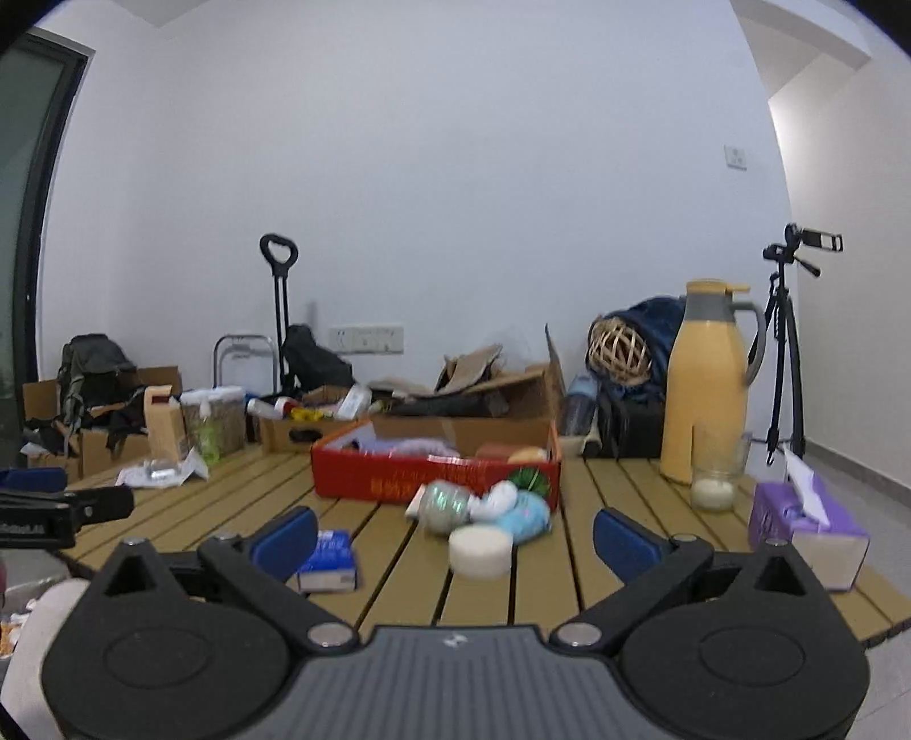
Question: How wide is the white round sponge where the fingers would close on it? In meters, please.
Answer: 0.057

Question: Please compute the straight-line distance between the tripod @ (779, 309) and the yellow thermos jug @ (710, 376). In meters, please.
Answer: 0.640

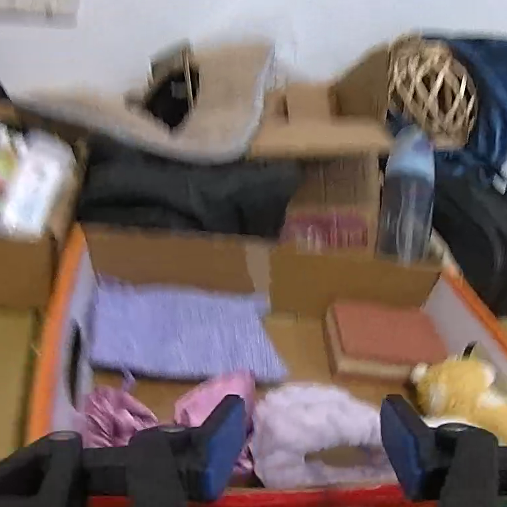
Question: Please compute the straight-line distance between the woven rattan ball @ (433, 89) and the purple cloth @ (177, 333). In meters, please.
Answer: 0.691

